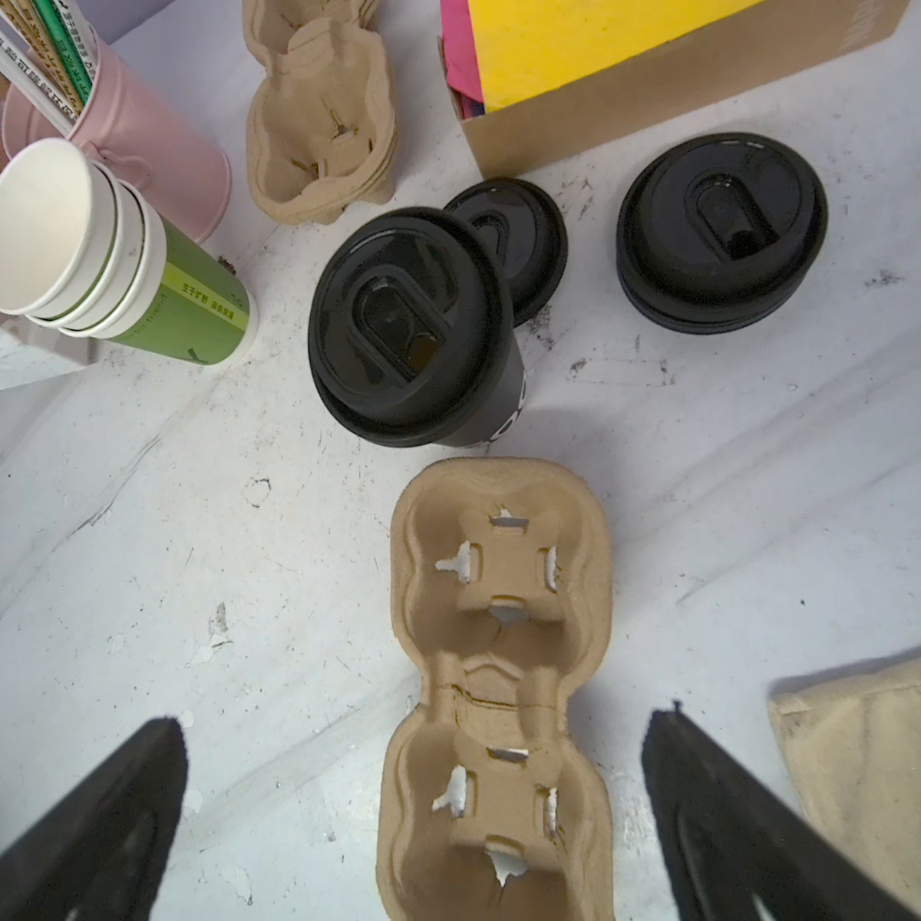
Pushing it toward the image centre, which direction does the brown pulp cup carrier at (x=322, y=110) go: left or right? right
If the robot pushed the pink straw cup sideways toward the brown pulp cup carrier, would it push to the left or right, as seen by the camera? right
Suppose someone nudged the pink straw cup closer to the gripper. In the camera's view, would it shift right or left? right
